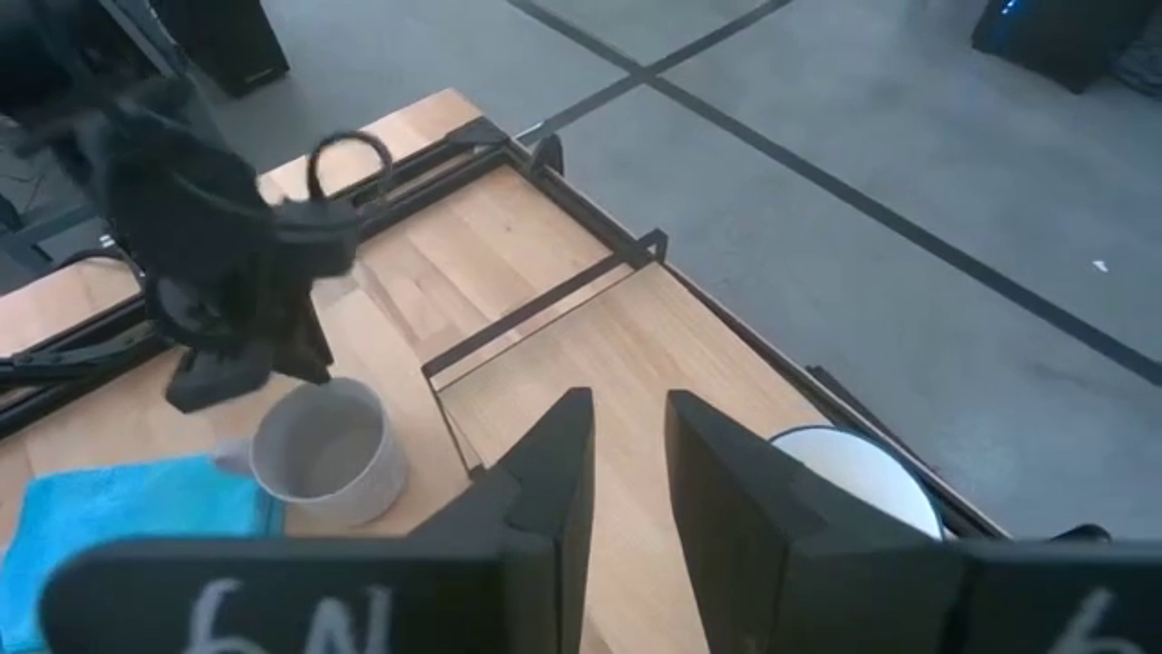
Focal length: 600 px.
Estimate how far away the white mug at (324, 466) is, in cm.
46.9
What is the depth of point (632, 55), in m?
2.46
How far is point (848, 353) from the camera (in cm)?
155.4
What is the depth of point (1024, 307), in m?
1.62
